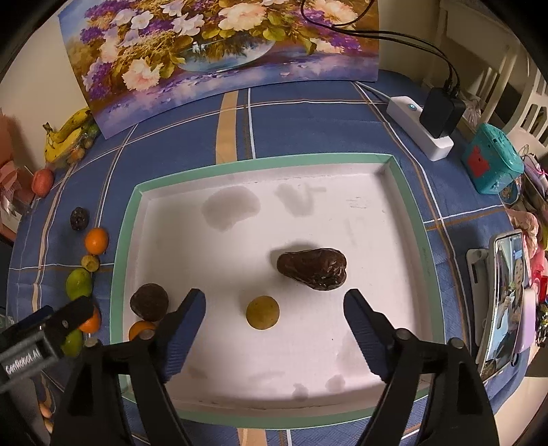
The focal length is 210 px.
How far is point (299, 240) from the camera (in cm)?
18.7
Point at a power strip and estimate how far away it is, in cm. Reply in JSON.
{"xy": [404, 110], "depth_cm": 21.9}
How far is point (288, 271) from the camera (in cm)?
16.2
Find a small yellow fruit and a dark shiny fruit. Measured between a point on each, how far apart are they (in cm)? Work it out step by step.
Small yellow fruit: pixel (263, 310), depth ≈ 14.6 cm
Dark shiny fruit: pixel (320, 268), depth ≈ 14.8 cm
Offset across the image ≈ 5.1 cm
Depth offset = 14.8 - 14.6 = 0.2 cm
Total distance = √(offset across the image² + depth offset²) = √(5.1² + 0.2²) = 5.1 cm
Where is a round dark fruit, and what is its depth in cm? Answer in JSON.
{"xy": [149, 302], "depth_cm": 14.9}
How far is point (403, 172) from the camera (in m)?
0.201
